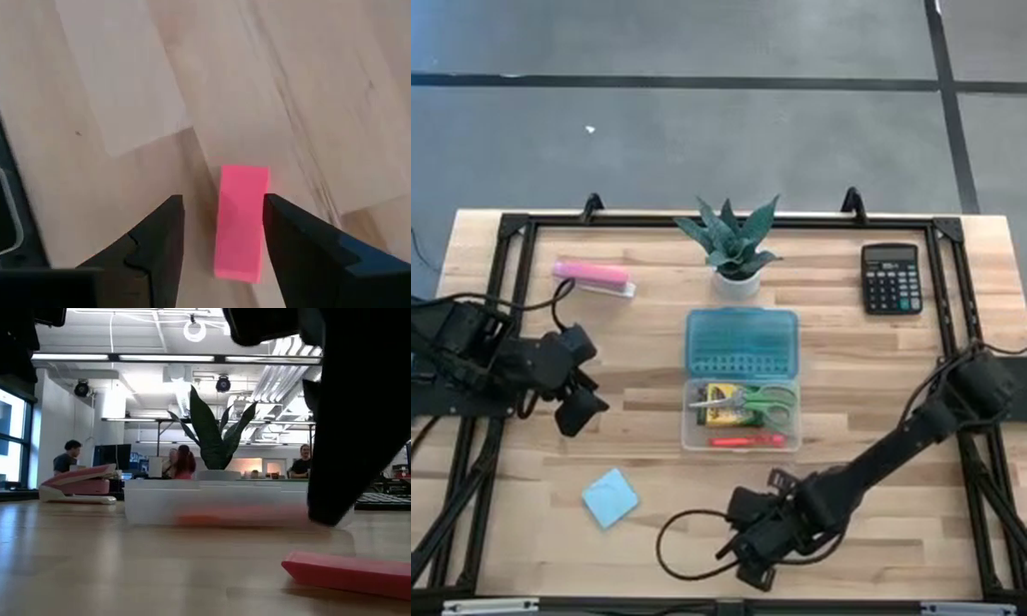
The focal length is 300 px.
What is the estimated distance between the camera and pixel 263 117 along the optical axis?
12.9 cm

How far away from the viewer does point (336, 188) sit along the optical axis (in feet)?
0.404

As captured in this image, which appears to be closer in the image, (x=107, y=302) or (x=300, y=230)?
(x=107, y=302)

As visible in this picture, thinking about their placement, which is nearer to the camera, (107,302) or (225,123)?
(107,302)

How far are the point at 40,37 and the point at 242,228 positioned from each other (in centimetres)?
13.7

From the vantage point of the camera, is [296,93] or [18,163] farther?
[18,163]

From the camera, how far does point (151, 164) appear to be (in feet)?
0.457

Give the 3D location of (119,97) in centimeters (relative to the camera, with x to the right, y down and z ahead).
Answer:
(-4.1, -2.7, 14.2)

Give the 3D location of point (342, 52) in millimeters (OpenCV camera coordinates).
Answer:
(55, -41, 122)

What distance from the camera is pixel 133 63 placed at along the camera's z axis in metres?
0.140

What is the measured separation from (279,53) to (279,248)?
0.080 m

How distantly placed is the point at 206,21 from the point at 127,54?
4.0 centimetres

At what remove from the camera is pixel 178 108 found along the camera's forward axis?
0.447ft

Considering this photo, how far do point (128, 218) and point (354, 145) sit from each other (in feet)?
0.344

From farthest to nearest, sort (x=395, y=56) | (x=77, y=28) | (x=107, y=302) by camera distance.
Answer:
1. (x=77, y=28)
2. (x=395, y=56)
3. (x=107, y=302)

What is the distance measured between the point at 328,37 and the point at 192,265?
0.374ft

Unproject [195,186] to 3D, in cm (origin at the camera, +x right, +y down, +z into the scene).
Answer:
(-0.4, 1.5, 13.5)

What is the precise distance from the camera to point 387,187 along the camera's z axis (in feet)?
0.391

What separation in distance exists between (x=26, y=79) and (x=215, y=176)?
0.111 metres

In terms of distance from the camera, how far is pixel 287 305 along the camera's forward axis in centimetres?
8.5

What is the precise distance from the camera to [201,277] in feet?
0.444

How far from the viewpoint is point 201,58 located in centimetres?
13.4

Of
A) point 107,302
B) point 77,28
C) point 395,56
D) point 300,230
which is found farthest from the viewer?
point 77,28
